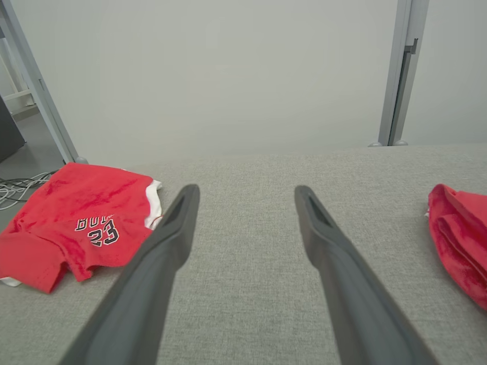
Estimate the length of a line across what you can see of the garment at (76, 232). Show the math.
Physical span ~ 18.6 cm
Edges: (33, 286), (126, 171)
Span in pixels = sqrt((126 - 33)**2 + (286 - 171)**2) = 148 px
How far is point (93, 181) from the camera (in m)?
0.361
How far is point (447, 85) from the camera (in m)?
0.612
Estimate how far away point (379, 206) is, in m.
0.276
